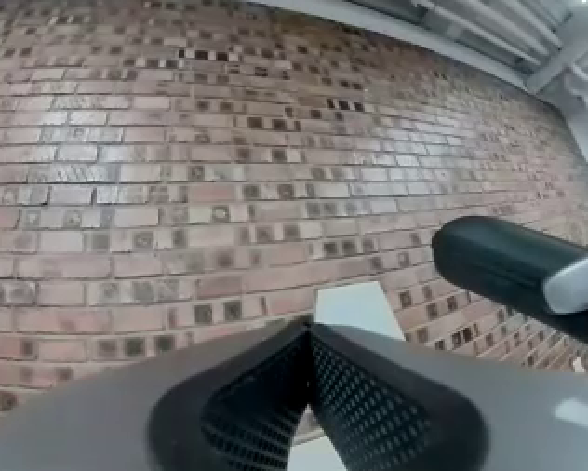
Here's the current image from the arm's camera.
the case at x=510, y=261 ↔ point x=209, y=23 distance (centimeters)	122
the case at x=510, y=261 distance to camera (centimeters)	15
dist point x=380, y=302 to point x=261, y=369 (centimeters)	55
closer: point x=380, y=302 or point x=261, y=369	point x=261, y=369
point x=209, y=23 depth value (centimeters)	89
